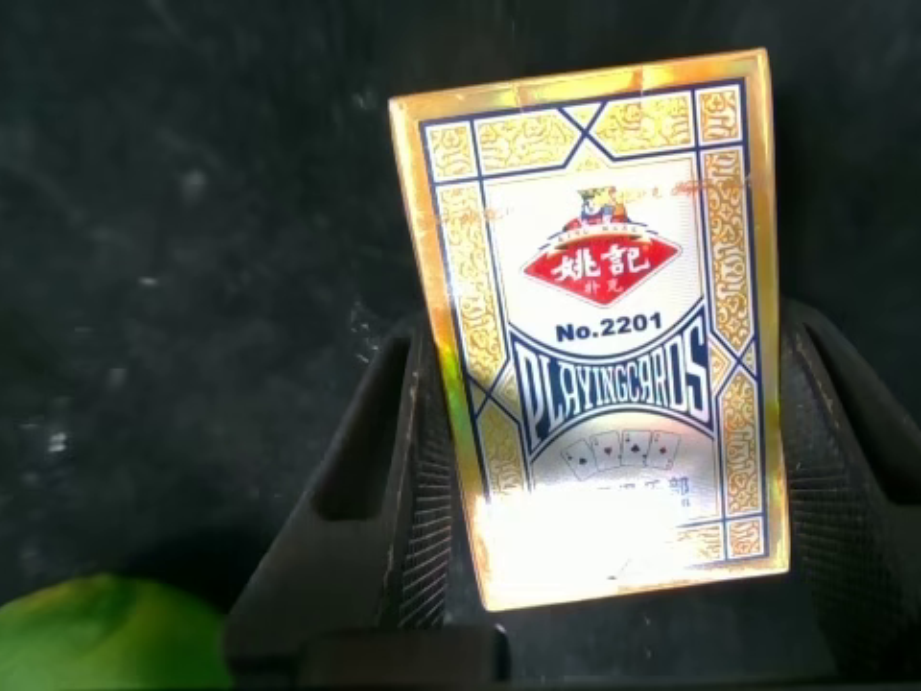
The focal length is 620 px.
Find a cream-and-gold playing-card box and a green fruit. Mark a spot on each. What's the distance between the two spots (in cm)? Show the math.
Cream-and-gold playing-card box: pixel (590, 175), depth ≈ 10.5 cm
Green fruit: pixel (108, 632), depth ≈ 11.1 cm
Difference across the image ≈ 11.8 cm
Depth difference = 11.1 - 10.5 = 0.6 cm
Distance = √(difference across the image² + depth difference²) = √(11.8² + 0.6²) = 11.8 cm
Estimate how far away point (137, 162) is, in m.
0.121
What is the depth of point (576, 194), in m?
0.105
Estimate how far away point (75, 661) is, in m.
0.106
